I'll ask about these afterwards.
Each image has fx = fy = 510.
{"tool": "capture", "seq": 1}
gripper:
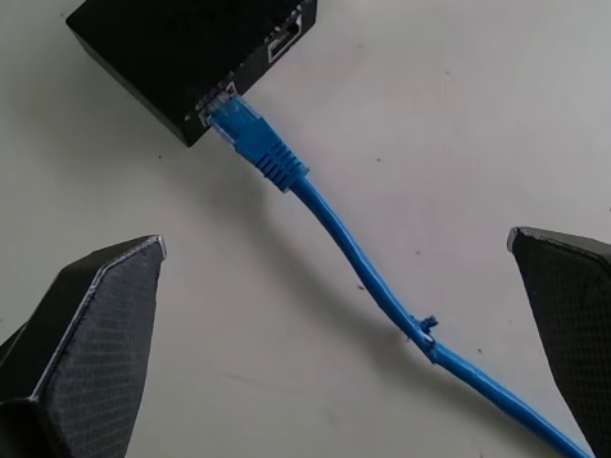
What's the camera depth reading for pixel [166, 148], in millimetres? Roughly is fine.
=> 162 millimeters
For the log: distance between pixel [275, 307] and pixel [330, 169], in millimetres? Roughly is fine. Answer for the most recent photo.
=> 47 millimeters
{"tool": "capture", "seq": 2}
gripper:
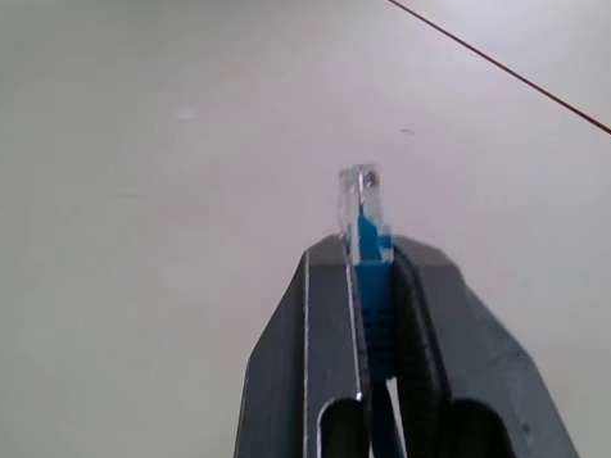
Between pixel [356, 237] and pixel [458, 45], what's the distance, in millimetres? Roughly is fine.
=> 175 millimeters
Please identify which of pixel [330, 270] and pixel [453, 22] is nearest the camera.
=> pixel [330, 270]
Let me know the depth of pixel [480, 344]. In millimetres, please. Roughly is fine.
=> 66 millimeters
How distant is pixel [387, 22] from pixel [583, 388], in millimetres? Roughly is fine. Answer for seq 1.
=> 135 millimeters
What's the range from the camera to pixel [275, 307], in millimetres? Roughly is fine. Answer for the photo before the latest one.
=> 153 millimeters
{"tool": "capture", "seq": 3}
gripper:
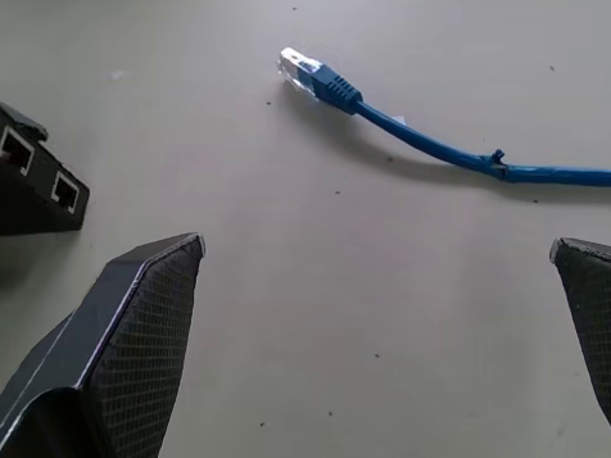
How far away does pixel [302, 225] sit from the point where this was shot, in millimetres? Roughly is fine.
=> 176 millimeters
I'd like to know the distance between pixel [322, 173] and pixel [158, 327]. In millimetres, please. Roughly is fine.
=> 118 millimeters
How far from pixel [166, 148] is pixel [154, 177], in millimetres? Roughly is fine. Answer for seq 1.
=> 11 millimeters
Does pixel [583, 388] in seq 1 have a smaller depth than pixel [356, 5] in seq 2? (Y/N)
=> Y
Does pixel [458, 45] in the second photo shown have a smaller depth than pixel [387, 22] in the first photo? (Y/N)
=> N
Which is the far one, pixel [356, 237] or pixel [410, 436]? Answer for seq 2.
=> pixel [356, 237]
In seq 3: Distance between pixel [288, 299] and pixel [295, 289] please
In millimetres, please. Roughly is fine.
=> 4 millimeters
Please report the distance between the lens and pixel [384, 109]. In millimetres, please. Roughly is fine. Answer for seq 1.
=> 167 millimeters
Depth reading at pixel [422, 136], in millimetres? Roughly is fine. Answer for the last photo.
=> 179 millimeters
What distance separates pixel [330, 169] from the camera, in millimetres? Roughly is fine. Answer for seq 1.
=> 162 millimeters
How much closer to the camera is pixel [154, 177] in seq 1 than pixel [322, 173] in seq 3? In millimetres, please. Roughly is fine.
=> 26 millimeters
